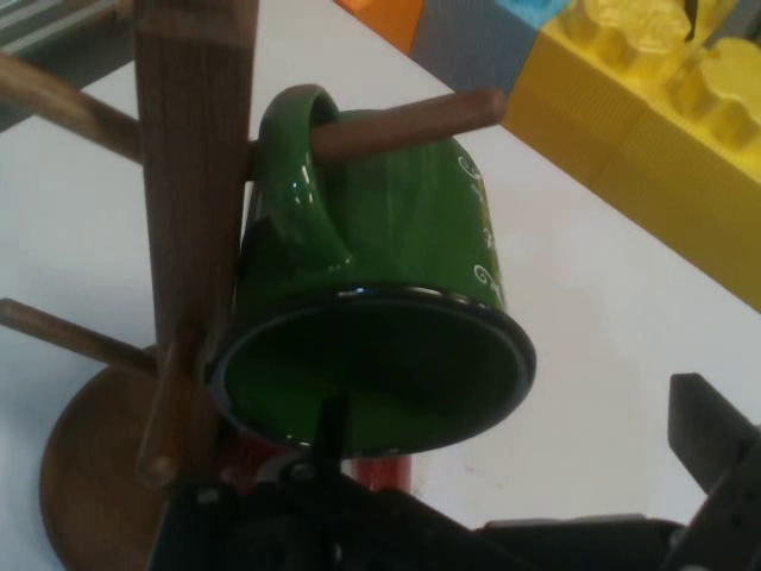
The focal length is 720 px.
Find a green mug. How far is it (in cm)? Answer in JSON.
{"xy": [371, 302], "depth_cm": 17.4}
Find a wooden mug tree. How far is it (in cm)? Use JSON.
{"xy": [202, 88], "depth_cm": 15.4}
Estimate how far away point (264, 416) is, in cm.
22.0
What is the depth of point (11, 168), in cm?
47.5
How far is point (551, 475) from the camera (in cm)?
45.0
